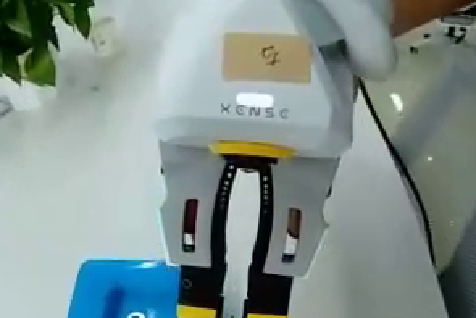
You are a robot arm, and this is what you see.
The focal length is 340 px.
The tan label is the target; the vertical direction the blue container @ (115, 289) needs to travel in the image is up.
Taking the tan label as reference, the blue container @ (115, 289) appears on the left side in the photo.
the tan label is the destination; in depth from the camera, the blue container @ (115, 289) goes closer
